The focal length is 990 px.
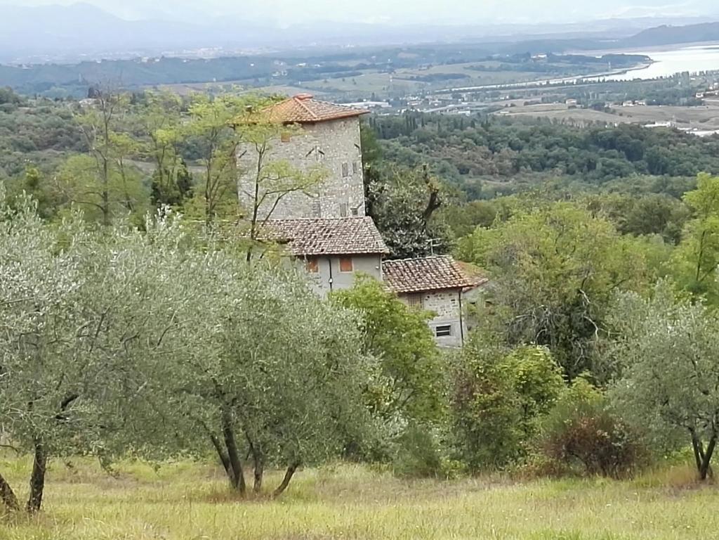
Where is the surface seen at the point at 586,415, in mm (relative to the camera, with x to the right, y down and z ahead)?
(4454, 2843, 19359)

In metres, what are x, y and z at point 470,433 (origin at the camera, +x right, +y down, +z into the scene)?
(2.35, 3.45, 20.88)

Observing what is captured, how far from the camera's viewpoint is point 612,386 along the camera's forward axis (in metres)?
18.6

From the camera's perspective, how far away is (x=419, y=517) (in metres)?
12.0

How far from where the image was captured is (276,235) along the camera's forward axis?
34656mm

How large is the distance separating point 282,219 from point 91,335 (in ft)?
91.5

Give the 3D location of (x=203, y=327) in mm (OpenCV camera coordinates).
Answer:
(-1900, 699, 12062)

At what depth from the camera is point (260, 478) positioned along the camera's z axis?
15.8m

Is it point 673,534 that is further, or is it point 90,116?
point 90,116

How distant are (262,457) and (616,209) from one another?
4981cm

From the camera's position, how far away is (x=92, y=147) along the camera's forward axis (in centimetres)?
3653

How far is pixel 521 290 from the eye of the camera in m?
32.6

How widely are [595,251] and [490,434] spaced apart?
1329 centimetres

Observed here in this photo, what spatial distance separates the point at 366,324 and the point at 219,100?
48.4 feet

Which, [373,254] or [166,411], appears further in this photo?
[373,254]

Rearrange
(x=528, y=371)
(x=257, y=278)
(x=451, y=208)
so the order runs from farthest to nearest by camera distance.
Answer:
(x=451, y=208), (x=528, y=371), (x=257, y=278)

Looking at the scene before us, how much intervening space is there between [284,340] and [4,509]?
4550mm

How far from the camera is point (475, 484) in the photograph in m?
18.2

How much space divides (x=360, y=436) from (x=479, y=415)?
5.69m

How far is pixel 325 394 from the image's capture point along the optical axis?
1488 cm

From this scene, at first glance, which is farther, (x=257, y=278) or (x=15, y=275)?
(x=257, y=278)

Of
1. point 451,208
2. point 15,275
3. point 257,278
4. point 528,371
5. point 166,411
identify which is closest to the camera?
point 15,275

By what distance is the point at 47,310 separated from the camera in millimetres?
9812
